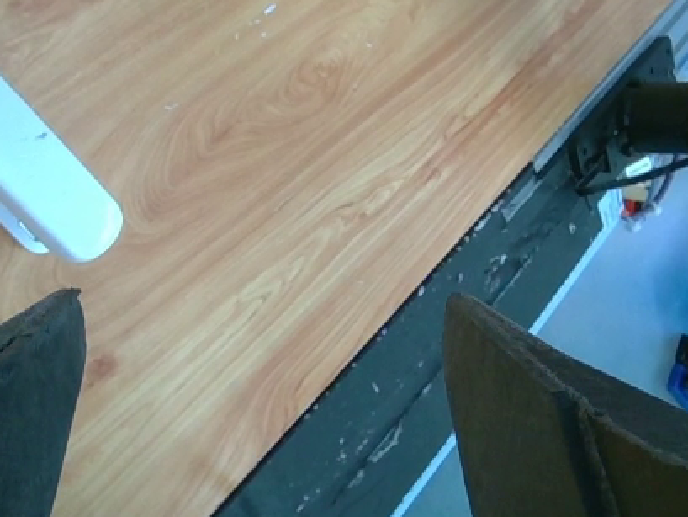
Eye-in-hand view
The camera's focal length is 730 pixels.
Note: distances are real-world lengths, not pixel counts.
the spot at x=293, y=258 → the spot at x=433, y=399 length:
6.8 inches
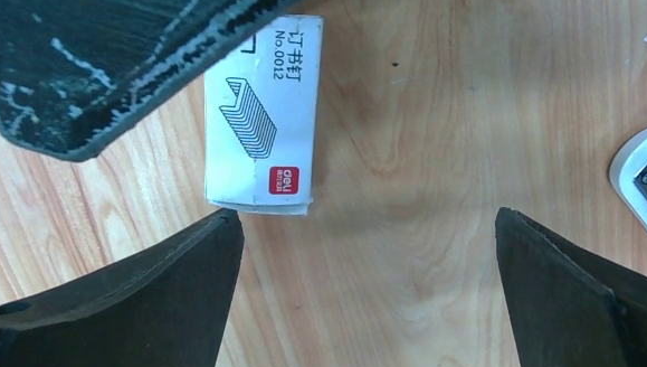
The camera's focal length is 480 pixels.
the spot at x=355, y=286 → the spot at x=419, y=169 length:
1.9 inches
